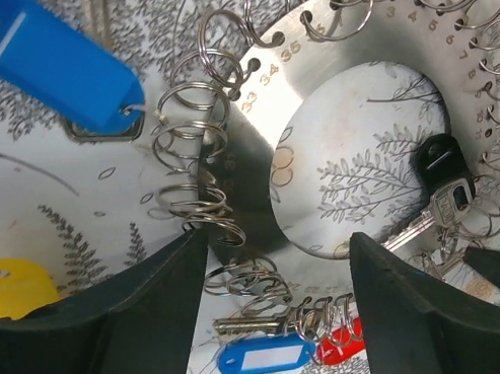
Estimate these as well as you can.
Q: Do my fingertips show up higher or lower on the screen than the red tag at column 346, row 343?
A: Higher.
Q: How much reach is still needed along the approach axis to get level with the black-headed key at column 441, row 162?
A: Roughly 40 millimeters.
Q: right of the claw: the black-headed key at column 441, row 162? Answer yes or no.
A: Yes.
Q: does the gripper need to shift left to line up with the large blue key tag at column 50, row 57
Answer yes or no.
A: Yes.
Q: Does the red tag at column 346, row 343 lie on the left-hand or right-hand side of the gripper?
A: Right.
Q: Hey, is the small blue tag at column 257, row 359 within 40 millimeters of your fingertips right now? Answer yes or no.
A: No.
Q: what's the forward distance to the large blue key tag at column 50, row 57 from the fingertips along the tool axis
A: Roughly 10 millimeters.
